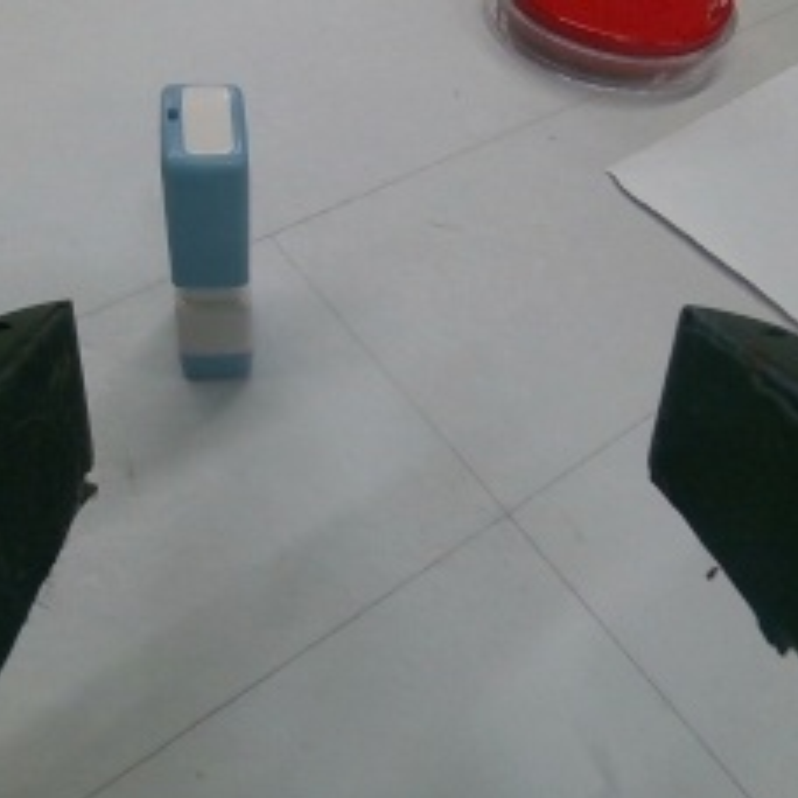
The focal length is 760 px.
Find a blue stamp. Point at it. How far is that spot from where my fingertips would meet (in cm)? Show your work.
Where the fingertips would meet: at (355, 387), depth ≈ 10.8 cm
Blue stamp: at (204, 229), depth ≈ 13.0 cm
Ahead = object depth - fingertip depth = 13.0 - 10.8 = 2.2 cm
Right of the fingertips ≈ -2.5 cm
Down from the fingertips ≈ -2.8 cm
Straight-line distance = √(ahead² + right² + down²) = √(2.2² + (-2.5)² + (-2.8)²) = 4.4 cm
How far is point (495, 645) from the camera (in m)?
0.141
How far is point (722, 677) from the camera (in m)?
0.142
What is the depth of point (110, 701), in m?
0.130
